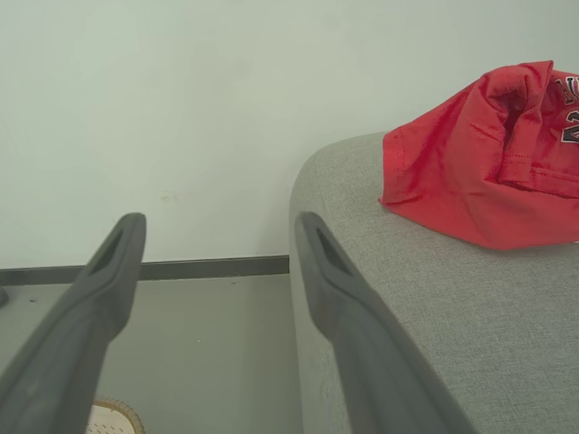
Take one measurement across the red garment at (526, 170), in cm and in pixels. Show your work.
Actual size ≈ 13.9 cm
Edges: (499, 248), (562, 72)
Size in pixels = √((562 - 499)² + (248 - 72)²) = 187 px
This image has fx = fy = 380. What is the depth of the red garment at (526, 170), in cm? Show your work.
Depth = focal length × actual size / size in pixels = 380 × 13.9 / 187 = 28.2 cm
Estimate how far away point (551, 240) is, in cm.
27.6
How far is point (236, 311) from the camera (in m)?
0.743
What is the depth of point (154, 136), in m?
0.657
